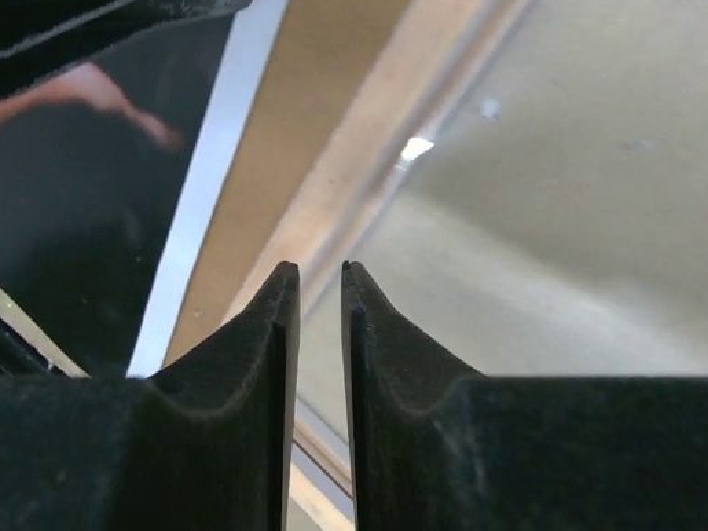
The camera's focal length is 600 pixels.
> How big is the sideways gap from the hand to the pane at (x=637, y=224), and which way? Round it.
right by 0.08 m
